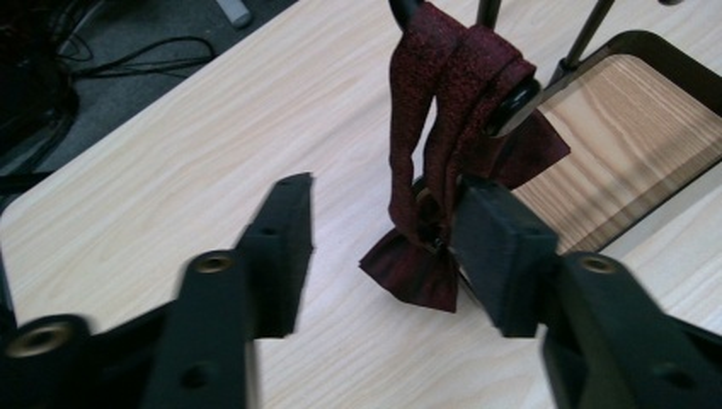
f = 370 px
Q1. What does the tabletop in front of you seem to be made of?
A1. Light wood or wood-effect laminate

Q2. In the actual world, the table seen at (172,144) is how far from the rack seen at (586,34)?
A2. 32.1 cm

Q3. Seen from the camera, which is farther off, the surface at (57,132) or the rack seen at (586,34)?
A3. the surface at (57,132)

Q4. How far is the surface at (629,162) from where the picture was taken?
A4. 23.5 cm

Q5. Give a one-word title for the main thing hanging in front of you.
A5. Fabric

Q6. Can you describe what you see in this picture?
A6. A dark red piece of fabric hangs from a dark stand with a wood-lined tray base on a pale wooden table, with two black gripper fingers in the foreground.

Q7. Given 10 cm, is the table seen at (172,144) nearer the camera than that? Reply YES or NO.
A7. NO

